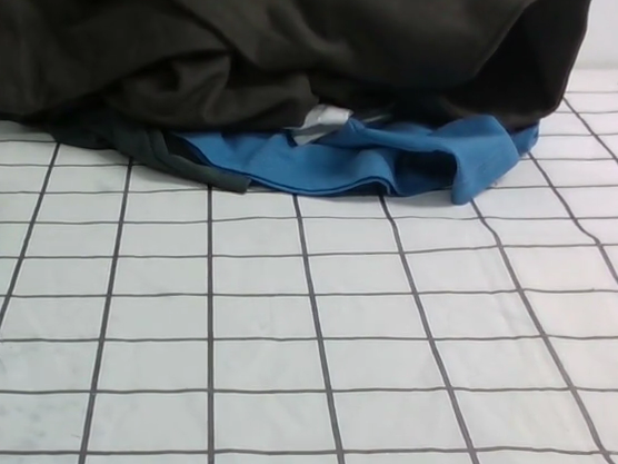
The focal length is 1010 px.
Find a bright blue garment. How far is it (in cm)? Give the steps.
Location: (411, 159)
Edge pixels: (214, 166), (519, 158)
Size in the image = √((519 - 214)² + (166 - 158)²) = 305 px
True size ≈ 17.0 cm
Depth = focal length · true size / size in the image = 1010 · 17.0 / 305 = 56.3 cm
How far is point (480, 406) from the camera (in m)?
0.399
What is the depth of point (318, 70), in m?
0.583
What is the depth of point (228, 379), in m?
0.415
